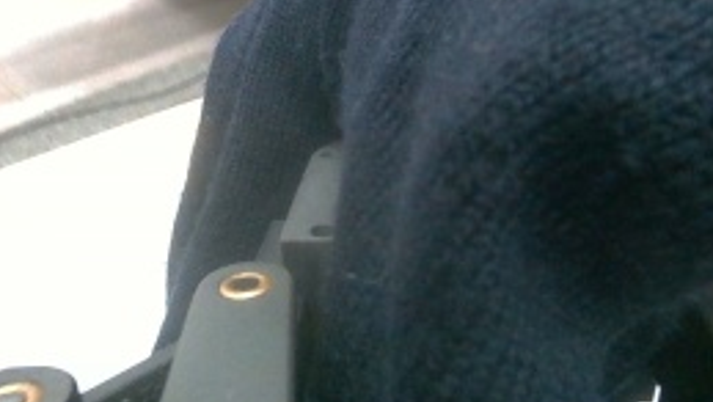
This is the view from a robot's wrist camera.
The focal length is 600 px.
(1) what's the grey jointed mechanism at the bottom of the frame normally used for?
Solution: Gripping and holding objects.
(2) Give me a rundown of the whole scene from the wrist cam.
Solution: Dark navy knitted fabric fills most of the view, with folds running down it. Grey gripper parts with brass-coloured rings come in from the lower left, up against the fabric. Behind them is a bright white area, with a blurry beige and grey background at the top left.
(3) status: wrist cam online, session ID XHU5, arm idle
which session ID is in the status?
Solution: The session ID is XHU5.
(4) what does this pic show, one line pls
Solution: A close-up of a grey gripper against dark blue knitted fabric, with a bright white area to the left.
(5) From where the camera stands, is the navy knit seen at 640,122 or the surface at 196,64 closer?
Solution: the navy knit seen at 640,122
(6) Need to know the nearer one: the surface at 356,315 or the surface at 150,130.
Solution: the surface at 356,315
